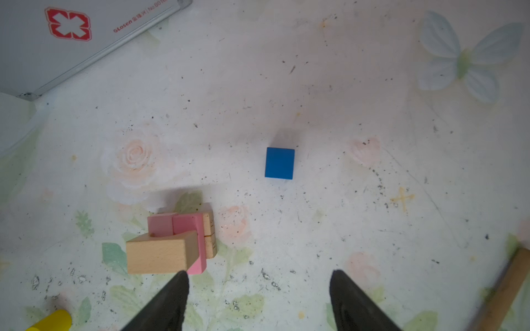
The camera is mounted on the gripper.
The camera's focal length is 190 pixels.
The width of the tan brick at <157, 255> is 3 cm.
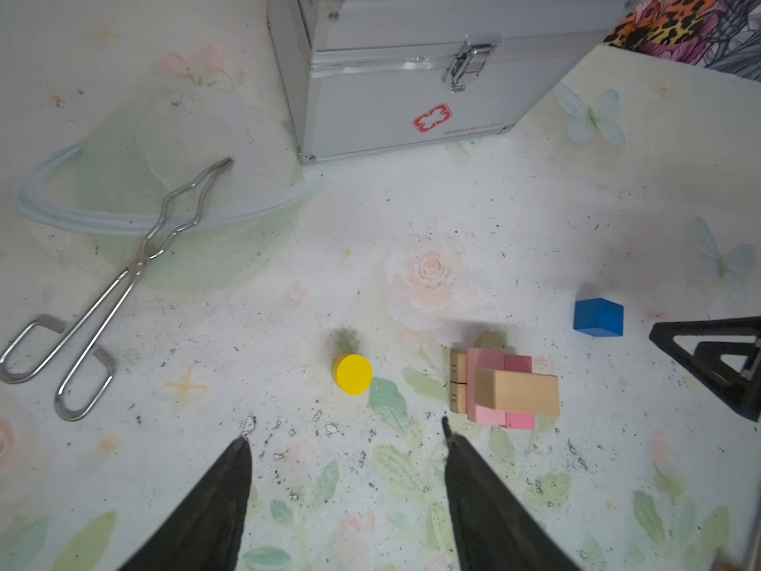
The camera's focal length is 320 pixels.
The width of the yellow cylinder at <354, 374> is 3 cm.
